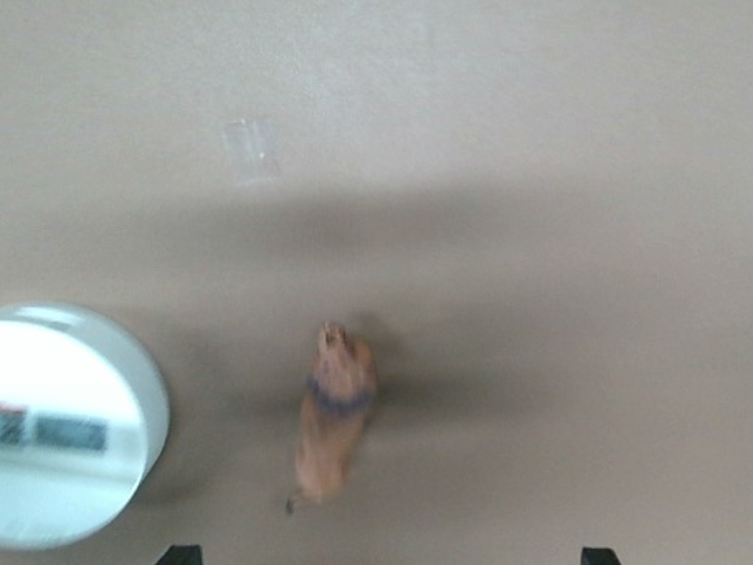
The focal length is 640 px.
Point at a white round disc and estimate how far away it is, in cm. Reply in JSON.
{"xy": [32, 425], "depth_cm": 30.6}
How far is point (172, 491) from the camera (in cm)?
35.9
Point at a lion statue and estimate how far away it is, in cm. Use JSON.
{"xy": [334, 415], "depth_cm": 28.4}
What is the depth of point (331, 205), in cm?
32.2
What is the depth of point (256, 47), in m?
0.298
